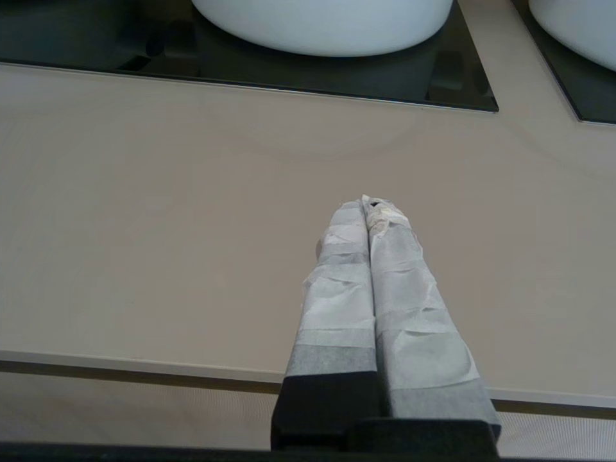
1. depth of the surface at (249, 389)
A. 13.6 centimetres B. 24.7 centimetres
B
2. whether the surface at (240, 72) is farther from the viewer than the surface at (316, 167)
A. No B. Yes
B
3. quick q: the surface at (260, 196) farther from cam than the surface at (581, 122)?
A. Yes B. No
B
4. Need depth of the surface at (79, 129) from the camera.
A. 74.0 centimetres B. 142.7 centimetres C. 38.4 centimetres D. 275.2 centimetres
C
